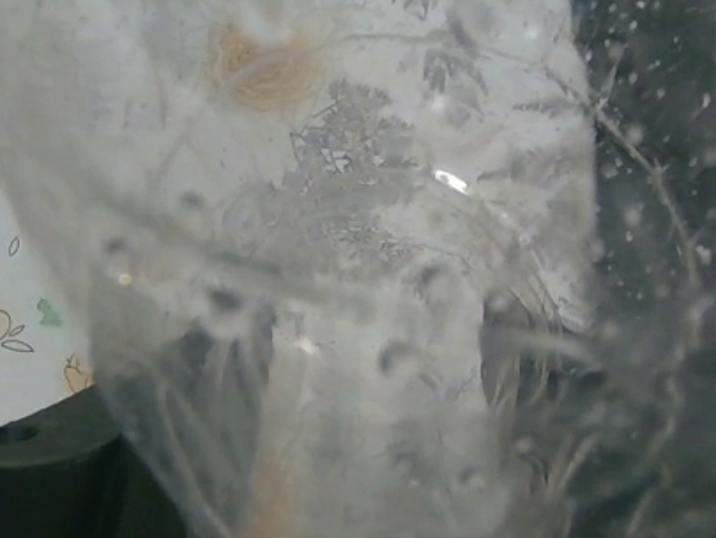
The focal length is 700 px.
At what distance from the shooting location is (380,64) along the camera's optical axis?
21.7cm

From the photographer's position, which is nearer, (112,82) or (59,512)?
(59,512)

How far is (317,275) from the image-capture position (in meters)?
0.204

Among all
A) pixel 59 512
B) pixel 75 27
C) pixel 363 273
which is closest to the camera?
pixel 59 512

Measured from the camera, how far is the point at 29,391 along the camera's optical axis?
21.2 centimetres

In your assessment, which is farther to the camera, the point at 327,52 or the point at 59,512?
the point at 327,52

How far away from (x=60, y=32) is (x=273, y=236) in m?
0.101

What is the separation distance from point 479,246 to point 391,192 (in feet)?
0.102

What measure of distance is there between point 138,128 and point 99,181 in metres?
0.020

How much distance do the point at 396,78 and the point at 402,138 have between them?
0.83 inches

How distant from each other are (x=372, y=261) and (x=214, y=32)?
0.091 m

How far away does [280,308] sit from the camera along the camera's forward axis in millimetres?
201

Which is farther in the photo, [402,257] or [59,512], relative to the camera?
[402,257]

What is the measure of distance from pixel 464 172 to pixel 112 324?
0.115 m

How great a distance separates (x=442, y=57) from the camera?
22.1 cm

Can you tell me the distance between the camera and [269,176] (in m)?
0.210

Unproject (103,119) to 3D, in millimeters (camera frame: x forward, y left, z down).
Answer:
(217, 80, -47)

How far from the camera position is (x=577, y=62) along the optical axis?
225 mm

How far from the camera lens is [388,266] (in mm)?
204

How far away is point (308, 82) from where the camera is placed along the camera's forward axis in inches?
8.46

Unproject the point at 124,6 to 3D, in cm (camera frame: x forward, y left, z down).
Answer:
(22.5, 7.7, -8.7)

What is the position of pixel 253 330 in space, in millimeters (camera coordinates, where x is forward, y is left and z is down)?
(199, 29, 17)

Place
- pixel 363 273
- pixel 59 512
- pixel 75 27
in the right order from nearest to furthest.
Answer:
pixel 59 512 < pixel 363 273 < pixel 75 27
